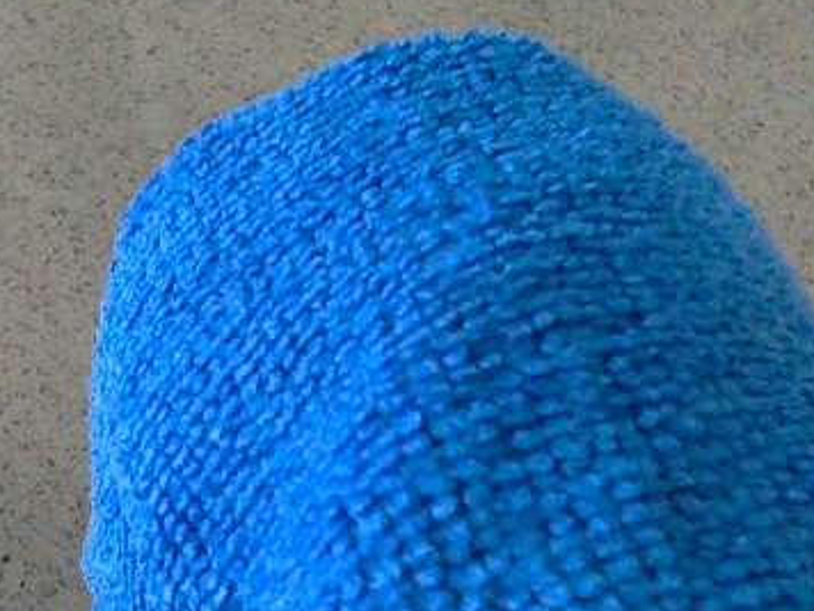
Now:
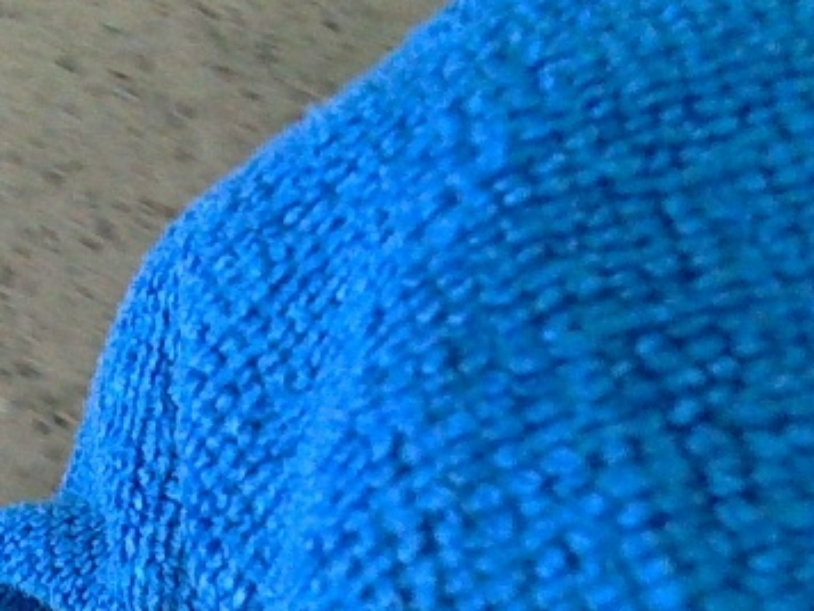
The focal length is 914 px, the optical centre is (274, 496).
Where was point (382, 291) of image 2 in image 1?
moved
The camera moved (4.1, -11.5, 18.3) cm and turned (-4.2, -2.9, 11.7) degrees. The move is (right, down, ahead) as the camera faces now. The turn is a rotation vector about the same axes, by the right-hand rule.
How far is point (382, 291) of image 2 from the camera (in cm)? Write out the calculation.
Match in image 1: it moved, so can't triangulate
Estimated depth ≈ 6.3 cm
